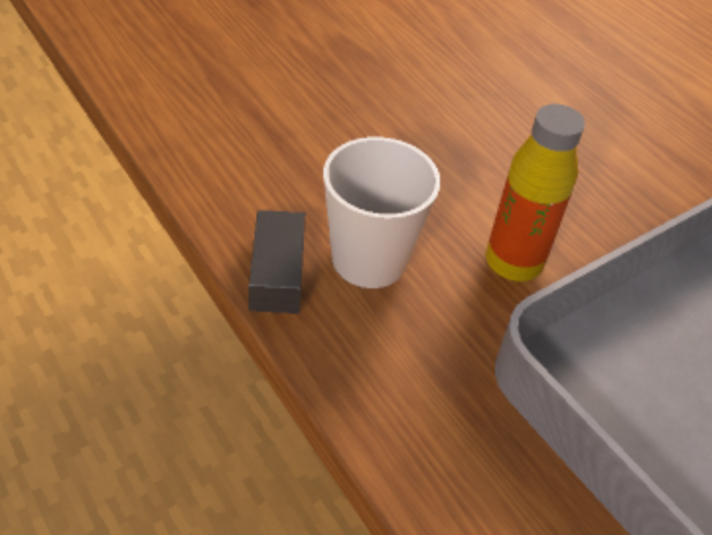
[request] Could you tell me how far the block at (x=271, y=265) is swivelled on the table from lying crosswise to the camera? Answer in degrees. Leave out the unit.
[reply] 90
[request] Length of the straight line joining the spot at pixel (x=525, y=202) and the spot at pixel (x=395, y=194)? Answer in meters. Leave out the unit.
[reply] 0.092
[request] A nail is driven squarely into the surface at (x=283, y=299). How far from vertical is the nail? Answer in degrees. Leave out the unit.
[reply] 90
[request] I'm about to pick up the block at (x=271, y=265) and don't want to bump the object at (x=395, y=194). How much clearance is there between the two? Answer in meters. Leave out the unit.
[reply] 0.017
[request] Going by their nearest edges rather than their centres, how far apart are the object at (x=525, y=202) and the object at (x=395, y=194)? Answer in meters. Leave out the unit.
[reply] 0.047
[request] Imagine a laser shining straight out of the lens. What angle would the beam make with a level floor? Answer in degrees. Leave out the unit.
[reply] 49
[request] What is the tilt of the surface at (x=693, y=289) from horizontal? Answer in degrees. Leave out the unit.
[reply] 0
